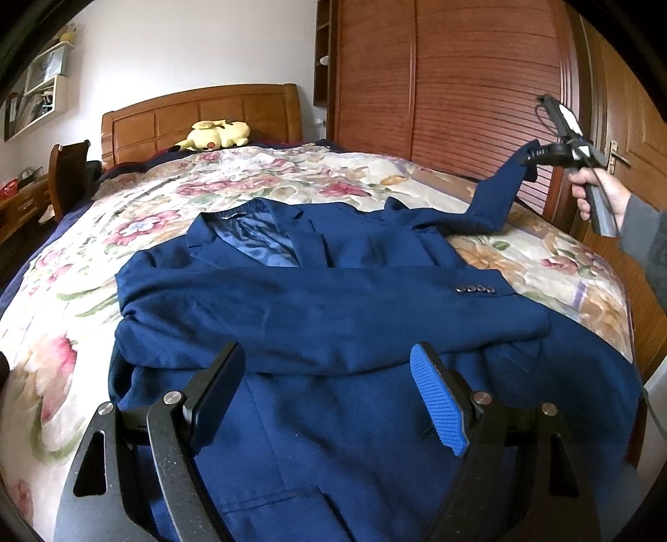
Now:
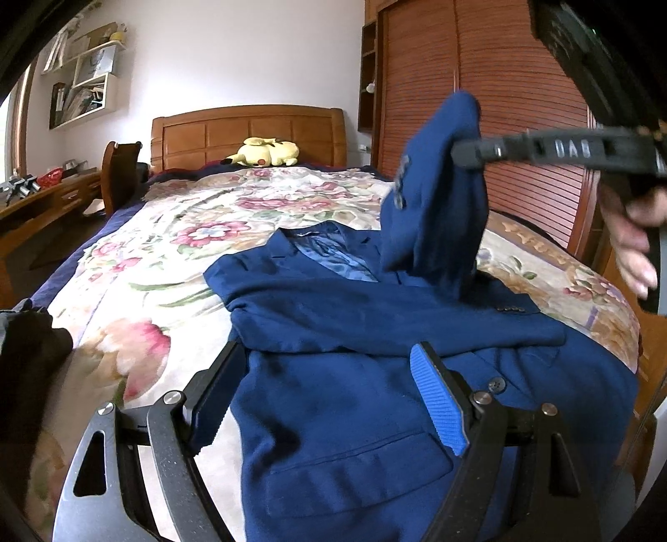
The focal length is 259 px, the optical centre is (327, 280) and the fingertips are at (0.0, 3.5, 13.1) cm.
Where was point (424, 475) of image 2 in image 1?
out of view
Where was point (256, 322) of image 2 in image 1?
[134, 333]
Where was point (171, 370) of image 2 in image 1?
[74, 388]
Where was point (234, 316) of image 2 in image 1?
[119, 325]
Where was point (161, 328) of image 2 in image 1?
[72, 342]
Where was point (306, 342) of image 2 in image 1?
[180, 356]
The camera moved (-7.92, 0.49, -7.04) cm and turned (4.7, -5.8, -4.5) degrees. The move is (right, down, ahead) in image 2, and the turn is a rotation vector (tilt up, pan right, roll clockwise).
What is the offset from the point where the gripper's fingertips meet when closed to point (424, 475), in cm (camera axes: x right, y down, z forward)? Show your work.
In image 1: out of view, so can't triangulate
Depth by eye ≈ 13.1 cm
Right of the camera ≈ 6.7 cm
Down from the camera ≈ 13.4 cm
From the fingertips = (right, down, depth) − fingertips = (6.7, 13.4, 13.1) − (0.0, 3.5, 13.1) = (6.7, 9.9, 0.0) cm
Between the fingers? no
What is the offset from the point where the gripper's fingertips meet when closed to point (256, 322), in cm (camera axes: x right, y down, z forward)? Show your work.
In image 1: (134, 333)
Lens distortion: too large to triangulate
Depth by eye ≈ 26.0 cm
Right of the camera ≈ -7.4 cm
Down from the camera ≈ 4.3 cm
From the fingertips = (right, down, depth) − fingertips = (-7.4, 4.3, 26.0) − (0.0, 3.5, 13.1) = (-7.4, 0.8, 12.9) cm
Between the fingers? no
